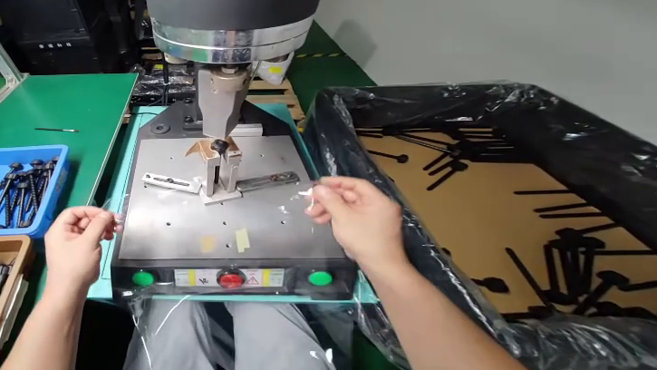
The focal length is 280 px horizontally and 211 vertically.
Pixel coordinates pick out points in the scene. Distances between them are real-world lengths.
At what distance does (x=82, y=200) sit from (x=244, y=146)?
38.7 centimetres

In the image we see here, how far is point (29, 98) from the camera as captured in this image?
1.792ft

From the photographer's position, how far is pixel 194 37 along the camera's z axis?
0.183 meters

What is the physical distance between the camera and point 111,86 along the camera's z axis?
0.645 meters

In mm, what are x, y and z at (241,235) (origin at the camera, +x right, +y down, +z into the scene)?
(-137, 117, 499)

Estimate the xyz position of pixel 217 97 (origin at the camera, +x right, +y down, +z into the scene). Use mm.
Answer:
(-109, -127, 292)

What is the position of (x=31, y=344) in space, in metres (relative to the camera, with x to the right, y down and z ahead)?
(-0.280, 0.225, 0.225)

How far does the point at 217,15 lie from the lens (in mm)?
166

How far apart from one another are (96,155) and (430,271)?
0.620 meters

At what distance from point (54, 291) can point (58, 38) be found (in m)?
1.405

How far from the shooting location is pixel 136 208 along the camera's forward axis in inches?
18.01

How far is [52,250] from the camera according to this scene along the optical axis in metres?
0.246

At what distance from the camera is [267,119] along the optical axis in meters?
0.723

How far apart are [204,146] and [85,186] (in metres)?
0.300

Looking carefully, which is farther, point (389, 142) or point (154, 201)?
point (389, 142)

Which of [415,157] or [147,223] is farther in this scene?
[415,157]

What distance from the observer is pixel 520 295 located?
66.8cm

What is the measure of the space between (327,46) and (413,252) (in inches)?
110.93

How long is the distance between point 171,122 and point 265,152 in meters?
0.260

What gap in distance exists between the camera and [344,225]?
375mm

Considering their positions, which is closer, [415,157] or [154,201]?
[154,201]
